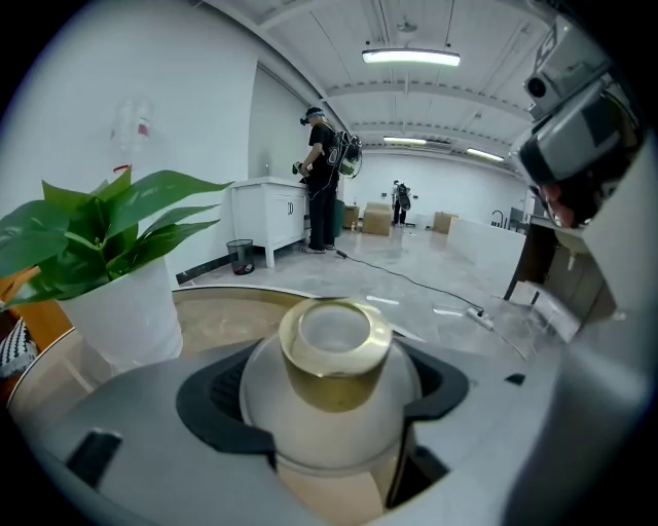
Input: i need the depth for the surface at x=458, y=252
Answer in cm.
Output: About 234.6 cm.
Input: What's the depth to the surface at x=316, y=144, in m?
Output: Approximately 1.374 m.
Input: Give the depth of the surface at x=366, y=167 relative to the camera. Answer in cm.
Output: The surface at x=366, y=167 sits about 504.5 cm away.
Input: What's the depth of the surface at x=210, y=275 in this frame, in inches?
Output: 49.4 in or so.
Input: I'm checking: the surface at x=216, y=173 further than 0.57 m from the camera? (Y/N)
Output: Y
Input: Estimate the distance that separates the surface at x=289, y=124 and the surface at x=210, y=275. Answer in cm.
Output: 255.7 cm
